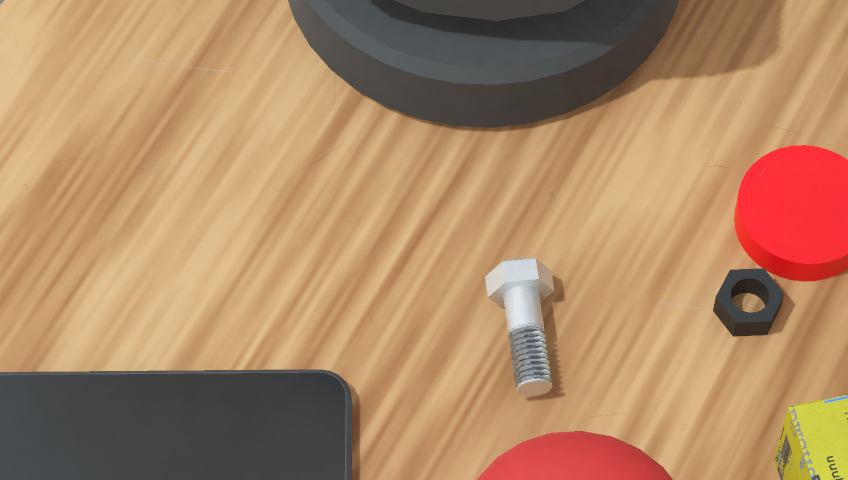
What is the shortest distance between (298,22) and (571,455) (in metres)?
0.21

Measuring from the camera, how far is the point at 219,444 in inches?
32.01

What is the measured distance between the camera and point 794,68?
889 mm

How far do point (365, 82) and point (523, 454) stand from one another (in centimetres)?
17.1

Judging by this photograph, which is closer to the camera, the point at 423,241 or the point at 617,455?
the point at 617,455

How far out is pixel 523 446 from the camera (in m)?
0.76

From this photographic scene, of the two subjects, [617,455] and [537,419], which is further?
[537,419]

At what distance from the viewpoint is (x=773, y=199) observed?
0.85 meters

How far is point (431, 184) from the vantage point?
2.846 ft

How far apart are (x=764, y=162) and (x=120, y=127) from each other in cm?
21.7

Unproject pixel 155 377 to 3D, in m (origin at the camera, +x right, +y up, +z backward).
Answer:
(-0.085, -0.044, -0.824)

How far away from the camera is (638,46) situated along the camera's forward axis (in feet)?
2.86

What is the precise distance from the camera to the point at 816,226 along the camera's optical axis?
33.26 inches

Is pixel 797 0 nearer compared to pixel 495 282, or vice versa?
pixel 495 282

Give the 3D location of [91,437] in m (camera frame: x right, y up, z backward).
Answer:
(-0.104, -0.062, -0.814)

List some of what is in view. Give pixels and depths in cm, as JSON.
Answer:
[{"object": "bolt", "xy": [524, 319], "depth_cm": 82.6}]

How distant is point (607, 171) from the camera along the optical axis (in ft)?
2.85

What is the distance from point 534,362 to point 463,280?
46mm
